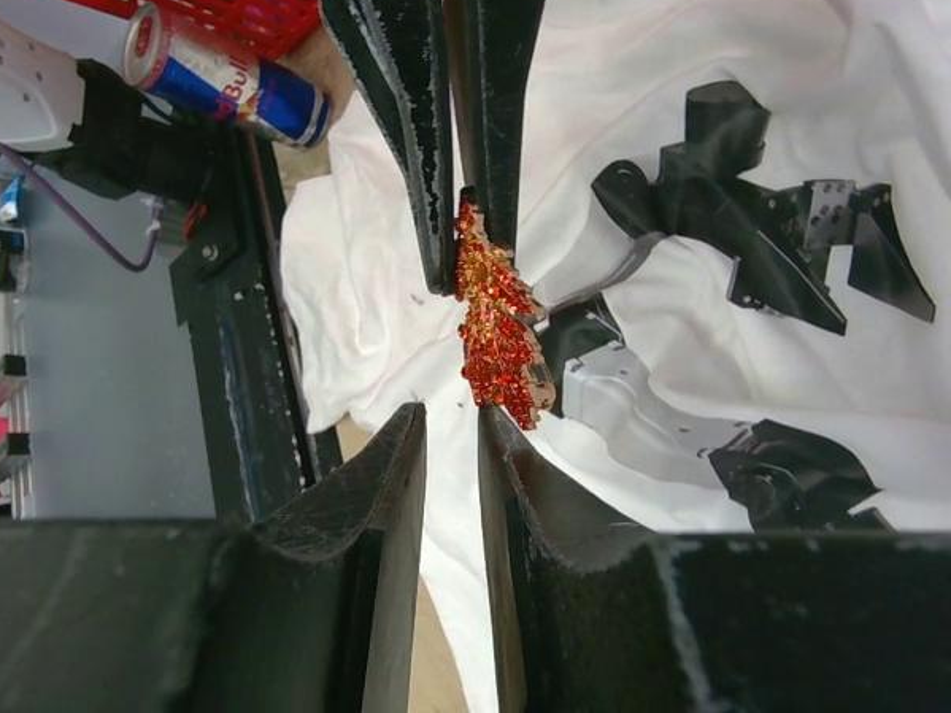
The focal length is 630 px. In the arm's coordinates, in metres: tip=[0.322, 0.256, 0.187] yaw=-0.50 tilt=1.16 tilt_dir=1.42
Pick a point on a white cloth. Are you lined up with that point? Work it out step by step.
White cloth: pixel (835, 37)
Going straight down, the gripper lands at: (658, 427)
Gap right in the picture ≈ 0.077 m
Gap up in the picture ≈ 0.141 m
Picture right, in the arm's axes = (cos(yaw), sin(yaw)) = (cos(-0.50), sin(-0.50)) = (0.878, -0.479)
Picture up, in the arm's axes = (-sin(yaw), cos(yaw)) = (0.479, 0.878)
Move = gap right · picture right + gap up · picture up = 0.077 · (0.878, -0.479) + 0.141 · (0.479, 0.878) = (0.135, 0.087) m
New position = tip + move = (0.322, 0.256) + (0.135, 0.087) = (0.457, 0.343) m
Distance to move = √(0.135² + 0.087²) = 0.161 m
Lined up (within 0.02 m)? 0.161 ≥ 0.02, so no
